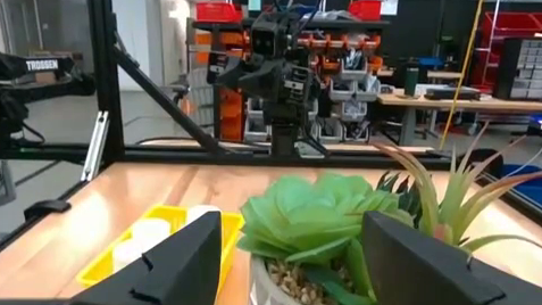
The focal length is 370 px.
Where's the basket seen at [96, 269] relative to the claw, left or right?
left
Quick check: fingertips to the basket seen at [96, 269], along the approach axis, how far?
17.1 cm
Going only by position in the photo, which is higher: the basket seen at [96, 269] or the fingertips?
the fingertips
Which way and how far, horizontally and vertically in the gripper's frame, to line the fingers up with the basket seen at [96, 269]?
15.0 cm left / 14.5 cm down
